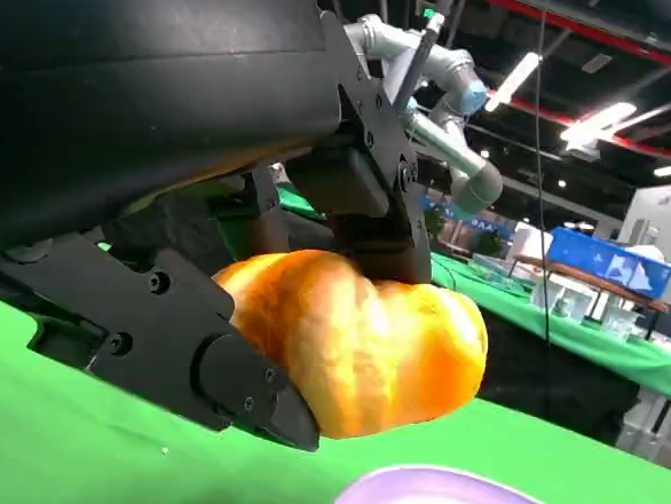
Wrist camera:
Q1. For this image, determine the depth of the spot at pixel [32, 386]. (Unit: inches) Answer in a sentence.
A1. From the lens, the spot at pixel [32, 386] is about 9.1 in away.

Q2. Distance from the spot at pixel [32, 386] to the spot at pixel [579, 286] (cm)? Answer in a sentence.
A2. A string stretched from the spot at pixel [579, 286] to the spot at pixel [32, 386] would measure 91.4 cm.

